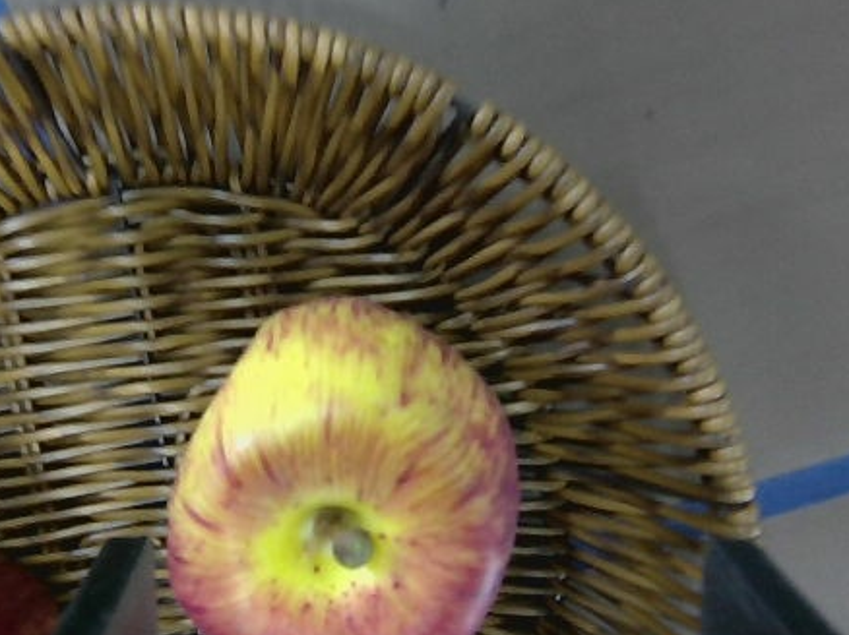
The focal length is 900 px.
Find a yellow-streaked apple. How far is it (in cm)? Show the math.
Position in the image: (344, 502)
Edge pixels: (198, 424), (498, 587)
Size in the image = √((498 - 198)² + (587 - 424)²) = 341 px
Real size ≈ 5.9 cm
Depth = focal length · real size / size in the image = 900 · 5.9 / 341 = 15.6 cm
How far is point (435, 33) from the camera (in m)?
0.211
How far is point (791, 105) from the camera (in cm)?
21.1
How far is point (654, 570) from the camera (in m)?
0.201
